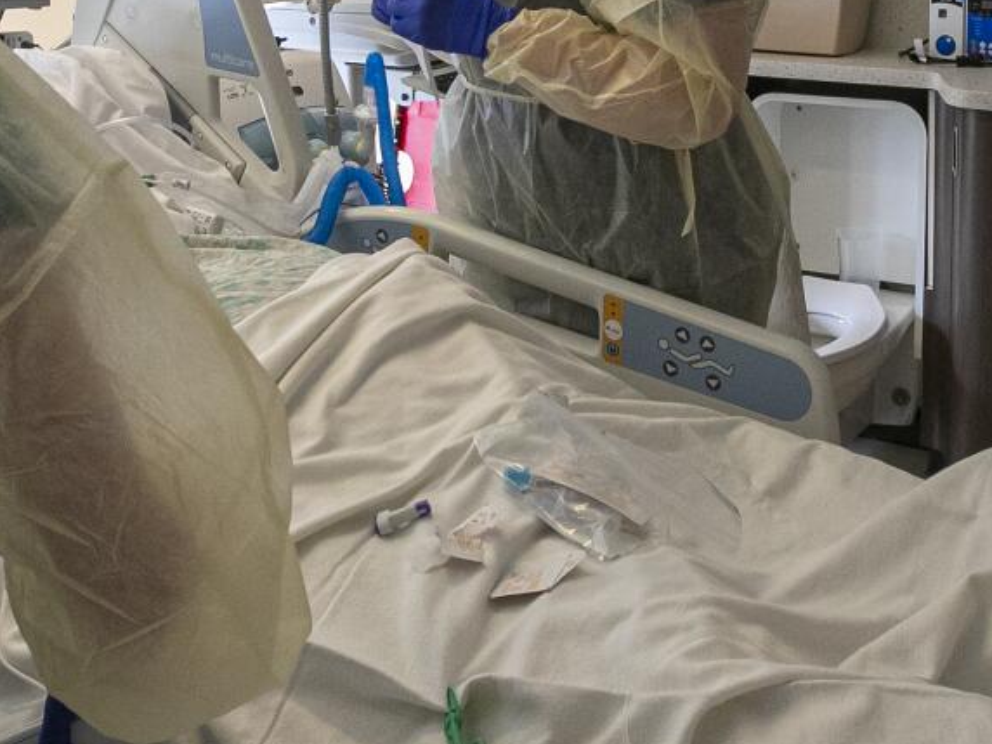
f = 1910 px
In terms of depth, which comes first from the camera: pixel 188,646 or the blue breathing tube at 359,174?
pixel 188,646
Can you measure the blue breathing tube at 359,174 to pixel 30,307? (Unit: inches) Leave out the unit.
51.6
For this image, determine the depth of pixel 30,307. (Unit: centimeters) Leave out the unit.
123.5
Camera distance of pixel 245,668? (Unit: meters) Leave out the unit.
1.340
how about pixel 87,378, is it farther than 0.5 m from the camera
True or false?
true
